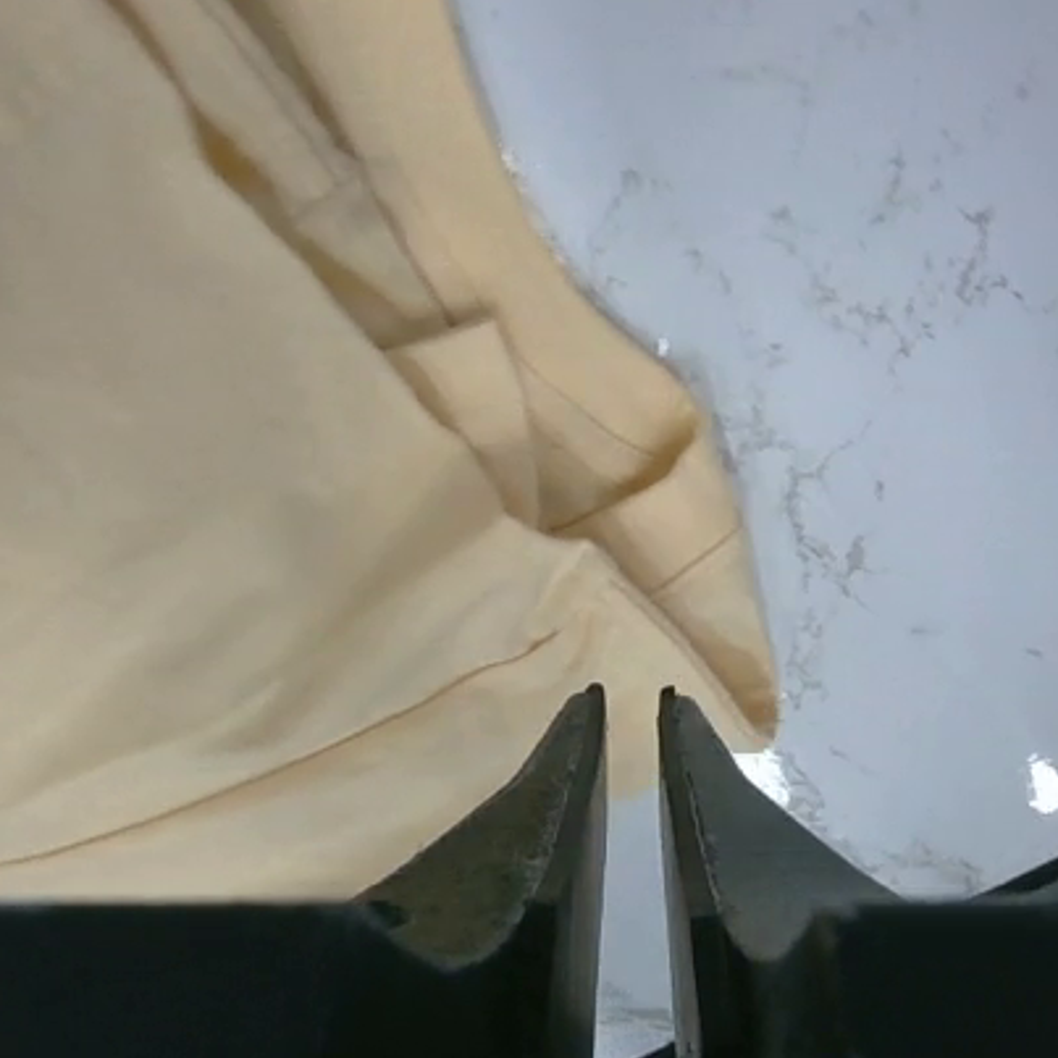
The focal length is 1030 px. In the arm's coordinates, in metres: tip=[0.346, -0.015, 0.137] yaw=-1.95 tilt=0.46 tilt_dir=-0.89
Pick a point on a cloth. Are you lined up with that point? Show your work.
Cloth: pixel (242, 479)
Spot straight below the gripper: (515, 433)
Error right in the picture: about -0.066 m
Error up in the picture: about -0.006 m
Picture right, in the arm's axes = (cos(yaw), sin(yaw)) = (cos(-1.95), sin(-1.95)) = (-0.370, -0.929)
Picture up, in the arm's axes = (-sin(yaw), cos(yaw)) = (0.929, -0.370)
Move = error right * picture right + error up * picture up = -0.066 * (-0.370, -0.929) + (-0.006) * (0.929, -0.370) = (0.019, 0.064) m
Goal = tip + move = (0.346, -0.015) + (0.019, 0.064) = (0.365, 0.049) m
Distance to move = sqrt(0.019^2 + 0.064^2) = 0.067 m
Lined up (within 0.02 m)? 0.067 >= 0.02, so no
